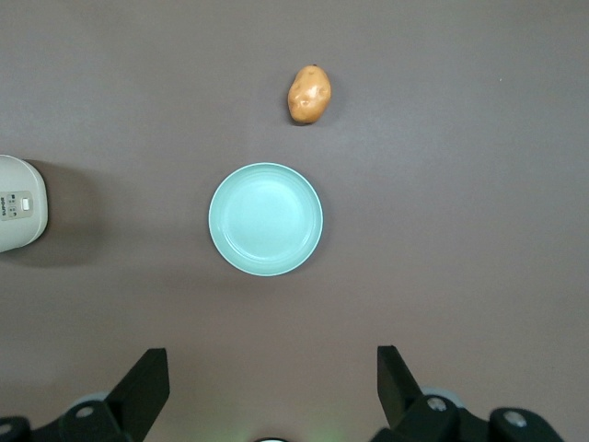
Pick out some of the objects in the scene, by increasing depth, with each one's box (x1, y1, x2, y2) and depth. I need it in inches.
1. brown potato: [288, 64, 331, 123]; 22.0 in
2. white rice cooker: [0, 155, 48, 252]; 22.1 in
3. light blue plate: [209, 163, 323, 276]; 24.7 in

